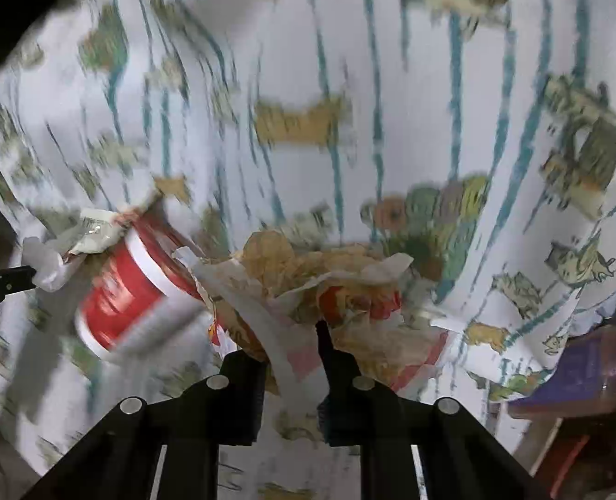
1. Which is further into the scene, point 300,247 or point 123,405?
point 300,247
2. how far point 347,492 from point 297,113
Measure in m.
0.252
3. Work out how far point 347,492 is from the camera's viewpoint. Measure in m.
0.161
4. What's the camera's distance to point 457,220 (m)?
0.125
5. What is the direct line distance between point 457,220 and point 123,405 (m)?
0.151
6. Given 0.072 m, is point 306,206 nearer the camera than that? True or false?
false
